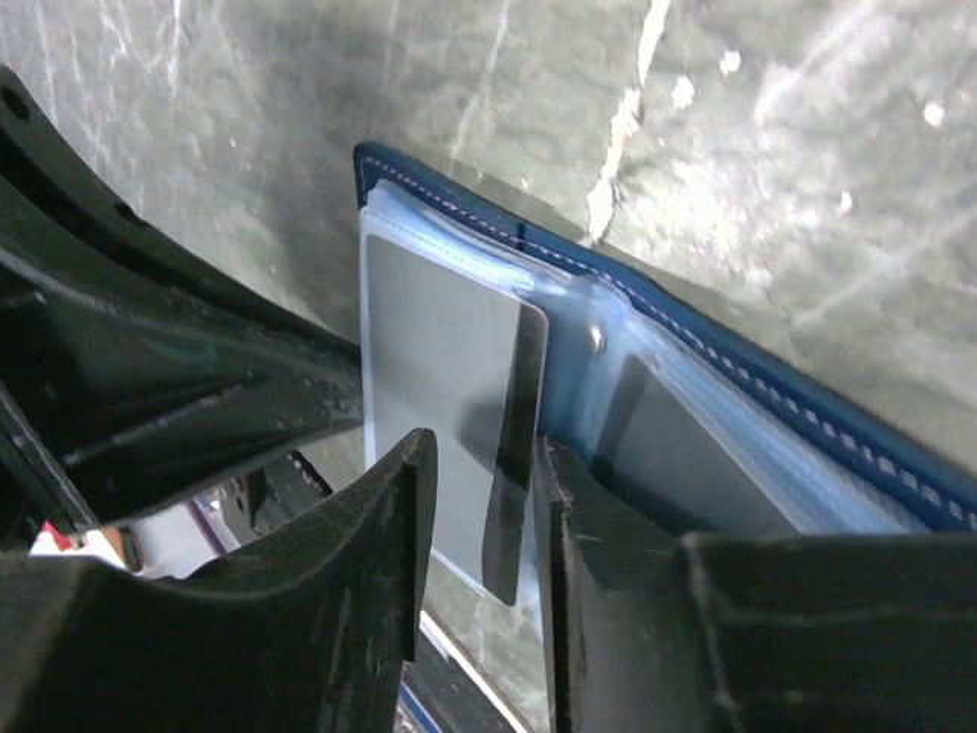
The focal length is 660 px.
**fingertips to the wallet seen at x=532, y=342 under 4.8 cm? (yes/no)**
Yes.

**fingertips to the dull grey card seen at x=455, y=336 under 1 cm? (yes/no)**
No.

